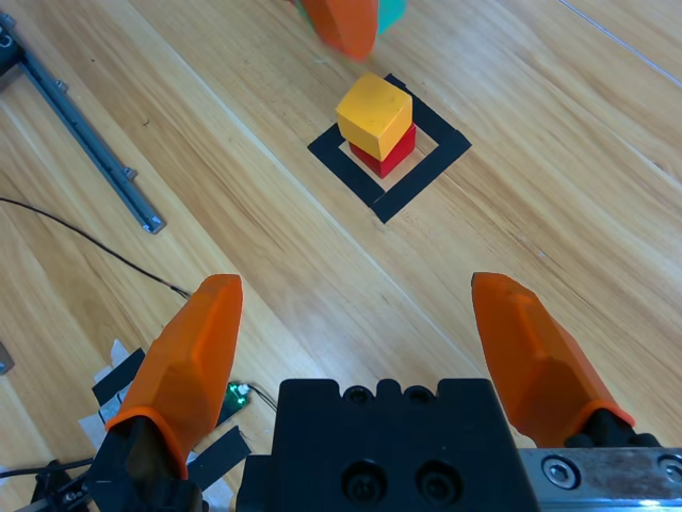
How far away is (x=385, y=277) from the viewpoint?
0.346m

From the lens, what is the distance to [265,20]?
413mm

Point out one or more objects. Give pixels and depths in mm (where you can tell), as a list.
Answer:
- metal rail (80, 128): 402 mm
- black cable (87, 237)
- red cube (390, 159): 341 mm
- black tape rectangular block (426, 172): 358 mm
- yellow cube (373, 113): 291 mm

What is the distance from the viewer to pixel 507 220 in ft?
1.117

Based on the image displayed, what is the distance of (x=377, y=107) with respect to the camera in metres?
0.291

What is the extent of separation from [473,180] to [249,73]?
0.777 feet

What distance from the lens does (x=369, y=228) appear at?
1.167 ft

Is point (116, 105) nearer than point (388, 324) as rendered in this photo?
No

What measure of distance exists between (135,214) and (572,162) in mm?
379

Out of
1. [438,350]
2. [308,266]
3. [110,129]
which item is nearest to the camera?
[438,350]

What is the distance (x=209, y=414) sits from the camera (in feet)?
0.364

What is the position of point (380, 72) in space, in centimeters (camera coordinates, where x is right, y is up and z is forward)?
(3.7, 17.8, 38.4)

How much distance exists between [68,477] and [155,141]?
306 millimetres

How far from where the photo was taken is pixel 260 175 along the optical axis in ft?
1.246

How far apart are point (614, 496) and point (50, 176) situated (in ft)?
1.623

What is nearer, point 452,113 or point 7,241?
point 452,113

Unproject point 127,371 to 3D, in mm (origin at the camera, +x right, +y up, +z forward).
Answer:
(-185, -92, 359)

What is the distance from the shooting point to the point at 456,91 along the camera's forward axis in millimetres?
369
